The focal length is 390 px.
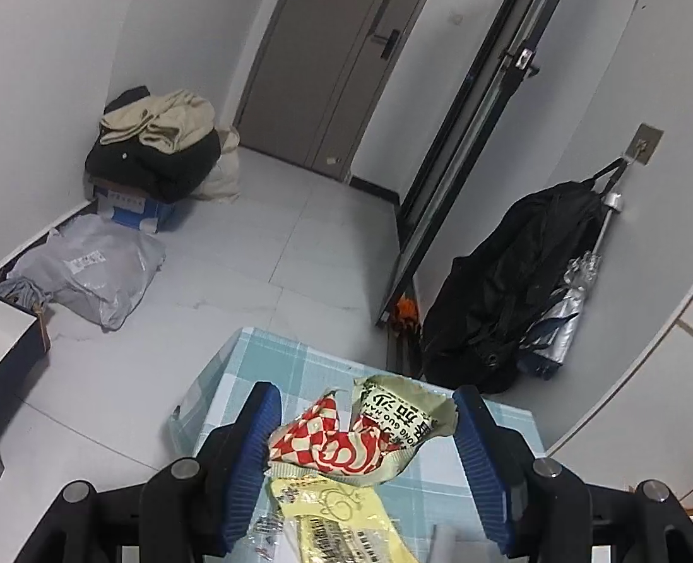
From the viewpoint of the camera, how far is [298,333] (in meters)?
1.159

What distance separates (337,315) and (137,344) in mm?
664

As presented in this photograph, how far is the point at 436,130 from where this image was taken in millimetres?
2327

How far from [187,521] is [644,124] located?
804 mm

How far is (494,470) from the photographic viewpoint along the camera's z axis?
0.073 metres

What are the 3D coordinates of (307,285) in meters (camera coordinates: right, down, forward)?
(-0.141, 0.014, 1.385)

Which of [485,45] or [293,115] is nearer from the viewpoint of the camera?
[485,45]

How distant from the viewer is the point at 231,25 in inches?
67.05

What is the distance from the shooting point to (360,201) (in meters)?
2.357

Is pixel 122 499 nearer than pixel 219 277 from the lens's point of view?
Yes

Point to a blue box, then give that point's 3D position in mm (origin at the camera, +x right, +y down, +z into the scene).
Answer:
(134, 209), at (-744, -257, 1208)

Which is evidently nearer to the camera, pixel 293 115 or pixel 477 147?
pixel 477 147

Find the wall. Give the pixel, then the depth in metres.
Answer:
(632, 257), 0.491 metres

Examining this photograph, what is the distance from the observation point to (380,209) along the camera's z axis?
2379 mm

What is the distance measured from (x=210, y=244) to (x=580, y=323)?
1.209 metres

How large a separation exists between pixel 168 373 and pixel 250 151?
189.3 centimetres

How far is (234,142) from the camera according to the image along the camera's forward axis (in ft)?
5.285

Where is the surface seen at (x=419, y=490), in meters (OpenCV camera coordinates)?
(0.075, 0.217, 0.359)

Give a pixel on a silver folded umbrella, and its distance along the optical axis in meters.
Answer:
(566,310), 0.542 meters

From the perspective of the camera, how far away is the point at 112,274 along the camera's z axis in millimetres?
850
